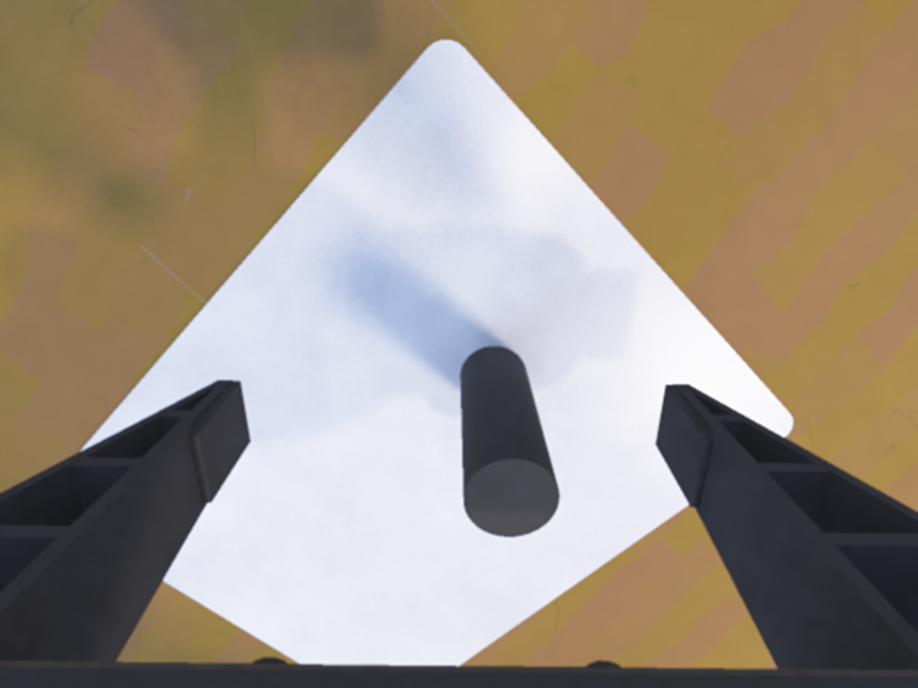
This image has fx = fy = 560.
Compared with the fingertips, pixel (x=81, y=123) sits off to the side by 122 millimetres to the left.
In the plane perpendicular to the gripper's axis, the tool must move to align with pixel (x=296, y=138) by 53 millimetres to the left and 62 millimetres up.
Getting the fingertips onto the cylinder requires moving 14 millimetres to the right, 14 millimetres down and 5 millimetres forward.
